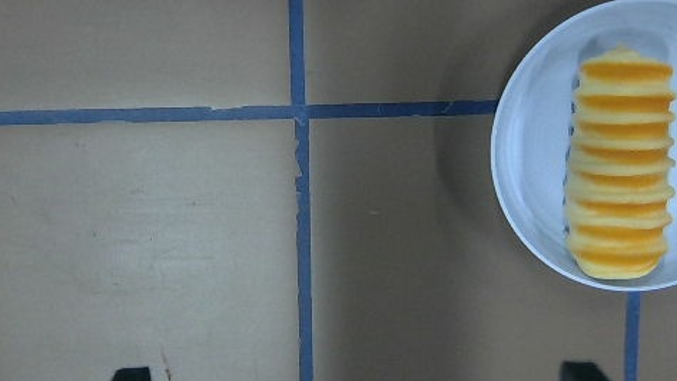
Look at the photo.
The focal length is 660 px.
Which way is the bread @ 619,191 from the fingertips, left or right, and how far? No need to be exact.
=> Right 19 centimetres
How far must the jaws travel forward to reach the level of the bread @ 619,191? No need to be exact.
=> 27 centimetres
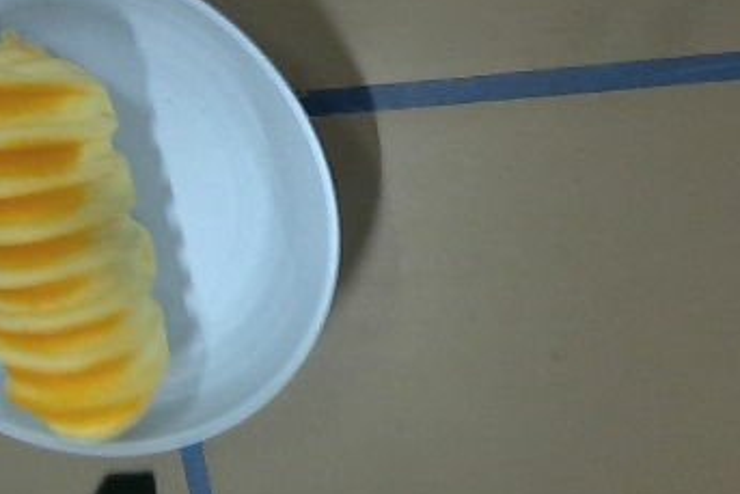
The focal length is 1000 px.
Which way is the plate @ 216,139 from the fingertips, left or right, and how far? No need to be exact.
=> Left 7 centimetres
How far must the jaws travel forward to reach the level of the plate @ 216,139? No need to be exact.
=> 21 centimetres
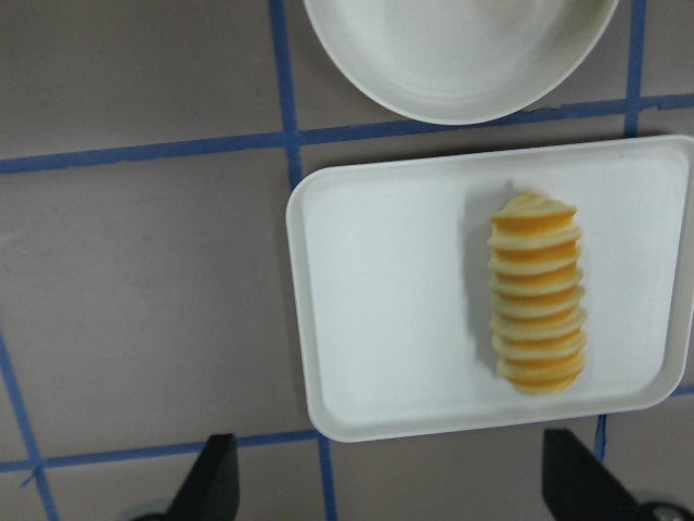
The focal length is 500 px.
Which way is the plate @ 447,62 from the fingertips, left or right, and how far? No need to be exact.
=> Right 5 centimetres
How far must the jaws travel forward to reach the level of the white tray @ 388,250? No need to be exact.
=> 22 centimetres
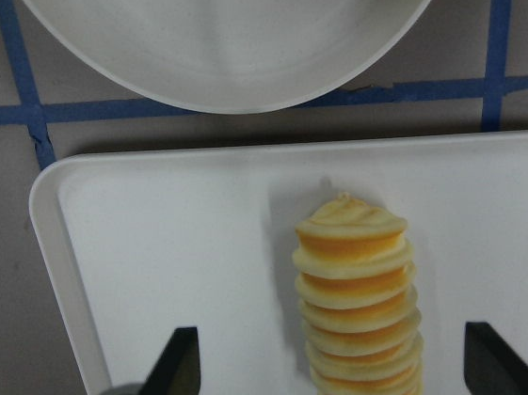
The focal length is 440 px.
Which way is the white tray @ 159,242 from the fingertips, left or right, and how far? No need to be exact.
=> Left 9 centimetres
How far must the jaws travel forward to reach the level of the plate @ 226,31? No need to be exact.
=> 6 centimetres
